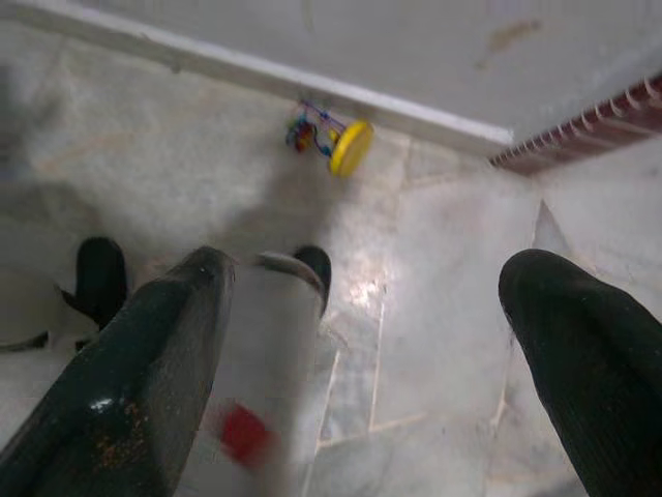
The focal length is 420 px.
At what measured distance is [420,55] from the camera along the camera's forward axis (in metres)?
0.40

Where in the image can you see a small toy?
(332, 134)

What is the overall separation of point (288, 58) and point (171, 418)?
1.670 ft

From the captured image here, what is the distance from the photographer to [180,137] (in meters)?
0.64

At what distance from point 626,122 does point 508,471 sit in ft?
1.76

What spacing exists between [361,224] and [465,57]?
30.0 centimetres

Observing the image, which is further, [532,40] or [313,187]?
[313,187]

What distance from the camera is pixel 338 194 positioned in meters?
0.63

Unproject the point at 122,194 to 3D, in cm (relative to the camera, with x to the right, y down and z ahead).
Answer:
(-32.0, -7.8, 64.6)

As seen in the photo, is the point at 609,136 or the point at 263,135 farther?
the point at 263,135

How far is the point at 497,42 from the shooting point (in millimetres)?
343

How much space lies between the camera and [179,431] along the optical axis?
0.235 feet

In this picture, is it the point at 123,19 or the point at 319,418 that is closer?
the point at 123,19

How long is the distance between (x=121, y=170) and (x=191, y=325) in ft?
2.16

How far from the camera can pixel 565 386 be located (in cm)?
7.6

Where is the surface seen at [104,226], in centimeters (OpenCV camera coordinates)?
(-34.8, -2.8, 64.9)

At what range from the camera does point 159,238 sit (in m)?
0.65

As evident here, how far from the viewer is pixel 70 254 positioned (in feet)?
2.14
